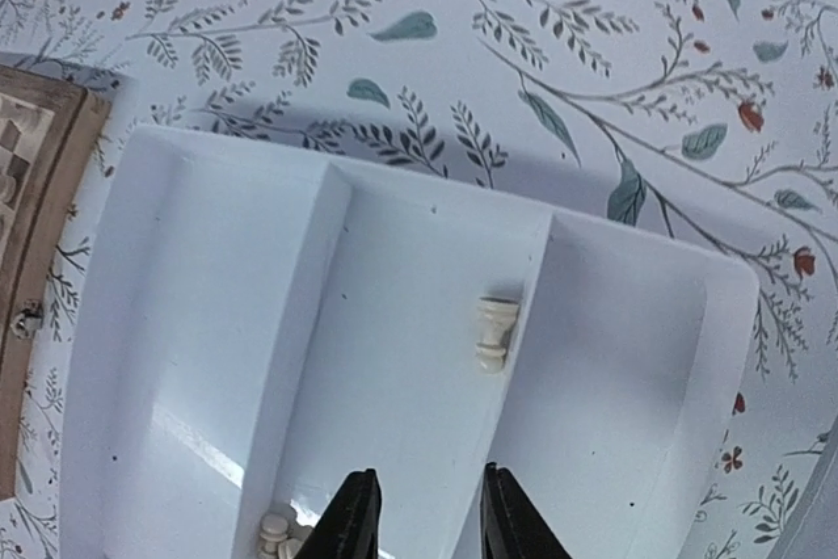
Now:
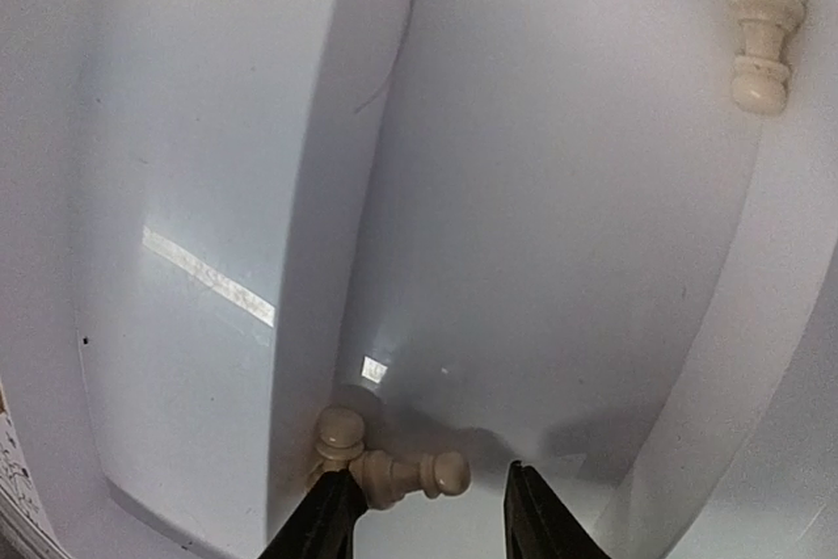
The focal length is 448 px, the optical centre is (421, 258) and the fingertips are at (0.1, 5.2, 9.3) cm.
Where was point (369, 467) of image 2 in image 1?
[287, 547]
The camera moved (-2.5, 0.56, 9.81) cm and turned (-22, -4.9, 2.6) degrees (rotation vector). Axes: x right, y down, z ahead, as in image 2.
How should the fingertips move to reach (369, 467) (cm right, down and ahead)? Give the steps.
Match in image 1: (287, 547)
Lens distortion: too large to triangulate
Depth ≈ 10.0 cm
Right of the camera ≈ -1.2 cm
Down from the camera ≈ 5.0 cm
Offset = (right, down, depth) − fingertips = (-1.2, 5.0, 10.0) − (0.1, 5.2, 9.3) = (-1.3, -0.2, 0.7) cm
Is that point where the fingertips would close? maybe
